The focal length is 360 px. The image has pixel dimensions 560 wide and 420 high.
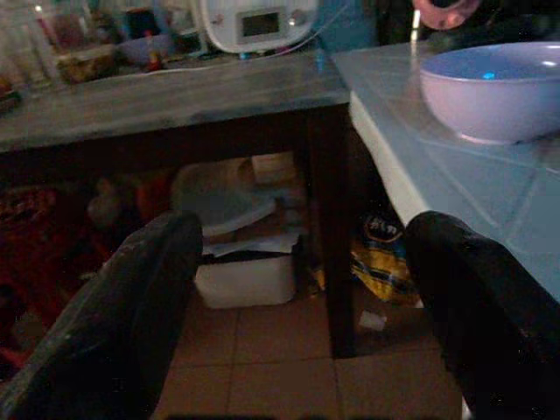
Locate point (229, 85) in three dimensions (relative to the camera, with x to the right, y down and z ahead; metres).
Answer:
(-0.093, -0.217, 0.610)

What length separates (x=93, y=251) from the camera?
3.249 ft

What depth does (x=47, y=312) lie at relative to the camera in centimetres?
87.5

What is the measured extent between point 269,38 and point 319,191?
1.330 feet

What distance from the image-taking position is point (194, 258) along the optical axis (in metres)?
0.096

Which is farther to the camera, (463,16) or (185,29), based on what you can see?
(185,29)

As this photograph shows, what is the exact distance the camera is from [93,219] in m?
1.036

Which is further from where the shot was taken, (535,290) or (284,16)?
(284,16)

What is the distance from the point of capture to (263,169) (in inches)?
43.66

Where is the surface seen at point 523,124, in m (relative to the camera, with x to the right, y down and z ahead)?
(0.173, -0.063, 0.255)

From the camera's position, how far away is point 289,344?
95.3cm

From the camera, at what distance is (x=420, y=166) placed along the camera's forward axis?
0.932ft

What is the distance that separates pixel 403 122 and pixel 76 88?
771 millimetres

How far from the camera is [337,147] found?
1.787 ft

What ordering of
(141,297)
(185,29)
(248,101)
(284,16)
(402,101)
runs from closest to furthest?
(141,297) → (402,101) → (248,101) → (284,16) → (185,29)

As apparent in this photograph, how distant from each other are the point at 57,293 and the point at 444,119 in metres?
0.950

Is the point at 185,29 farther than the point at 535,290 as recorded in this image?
Yes

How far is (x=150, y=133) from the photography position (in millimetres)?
521

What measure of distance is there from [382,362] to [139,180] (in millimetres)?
872

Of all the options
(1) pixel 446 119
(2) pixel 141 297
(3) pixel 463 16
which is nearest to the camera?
(2) pixel 141 297

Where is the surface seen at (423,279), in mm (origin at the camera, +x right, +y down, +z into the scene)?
(37, 18, 93)

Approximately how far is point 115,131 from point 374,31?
0.752m

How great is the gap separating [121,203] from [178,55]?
1.617ft
